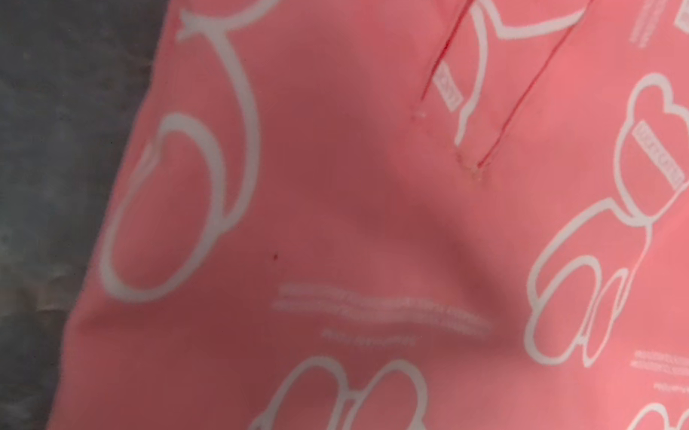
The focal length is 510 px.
distance from camera to point column 89, row 10 (m)	0.087
point column 74, row 150 distance from viewpoint (m)	0.090
farther from camera (point column 641, row 210 vs point column 86, row 43)	point column 641, row 210
point column 124, row 29 depth from viewpoint (m)	0.089
point column 286, row 365 range from camera (m)	0.100
point column 87, row 412 camera depth (m)	0.091
point column 89, row 10 / point column 74, row 150 distance (m)	0.021
